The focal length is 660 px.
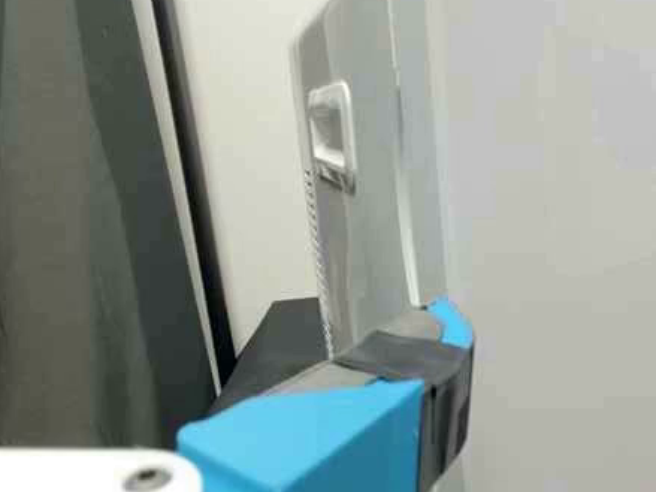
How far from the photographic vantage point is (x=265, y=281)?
123.6 centimetres

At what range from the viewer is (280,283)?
4.041 ft

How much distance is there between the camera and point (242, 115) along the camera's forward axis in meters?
1.179

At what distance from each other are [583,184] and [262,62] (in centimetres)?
101.5

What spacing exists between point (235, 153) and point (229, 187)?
63mm

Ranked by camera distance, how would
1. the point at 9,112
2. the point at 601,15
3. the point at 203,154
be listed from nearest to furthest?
the point at 601,15 < the point at 9,112 < the point at 203,154

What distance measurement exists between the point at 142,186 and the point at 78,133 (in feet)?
0.412

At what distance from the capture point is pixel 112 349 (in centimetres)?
110.9

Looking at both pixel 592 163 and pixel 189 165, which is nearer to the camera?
pixel 592 163

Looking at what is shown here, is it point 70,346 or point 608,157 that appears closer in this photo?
point 608,157

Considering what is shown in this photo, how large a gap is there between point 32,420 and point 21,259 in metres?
0.252

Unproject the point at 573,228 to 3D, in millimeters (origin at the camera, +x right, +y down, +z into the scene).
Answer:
(75, -5, 203)

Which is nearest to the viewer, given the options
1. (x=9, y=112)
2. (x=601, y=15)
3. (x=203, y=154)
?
(x=601, y=15)

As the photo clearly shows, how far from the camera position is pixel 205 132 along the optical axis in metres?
1.201

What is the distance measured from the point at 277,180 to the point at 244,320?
0.276 meters

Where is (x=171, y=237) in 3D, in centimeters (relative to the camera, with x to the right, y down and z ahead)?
(-26.6, -1.5, 114.4)

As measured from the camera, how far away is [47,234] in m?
1.042

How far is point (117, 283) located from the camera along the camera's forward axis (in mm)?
1104

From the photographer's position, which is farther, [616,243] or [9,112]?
[9,112]

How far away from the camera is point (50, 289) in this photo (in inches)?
41.44

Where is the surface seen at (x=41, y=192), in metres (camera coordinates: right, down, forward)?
(-0.432, -0.081, 1.032)

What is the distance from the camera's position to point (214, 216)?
122.9 centimetres

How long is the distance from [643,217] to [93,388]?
104.2cm
